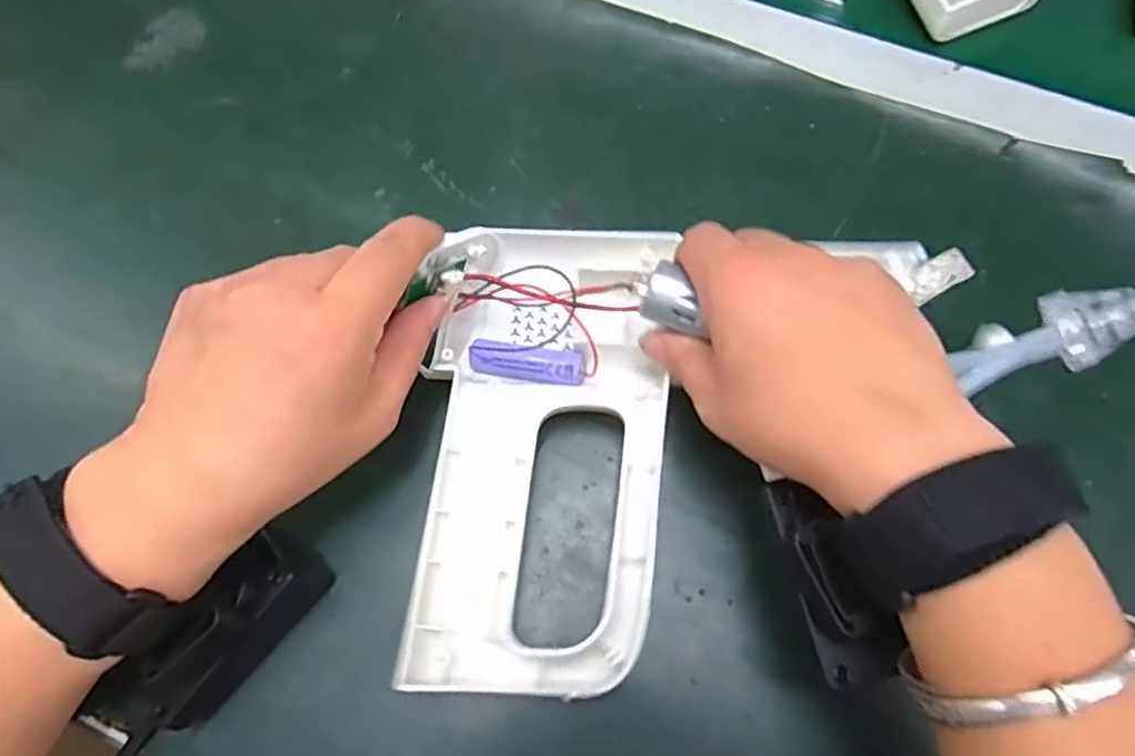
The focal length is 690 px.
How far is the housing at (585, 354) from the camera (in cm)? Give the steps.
Edge pixels: (420, 267), (972, 267)
Physical size ~ 21.6 cm
Apparent size = 972 - 420 = 552 px
Depth = focal length * physical size / apparent size = 690 * 21.6 / 552 = 27.0 cm
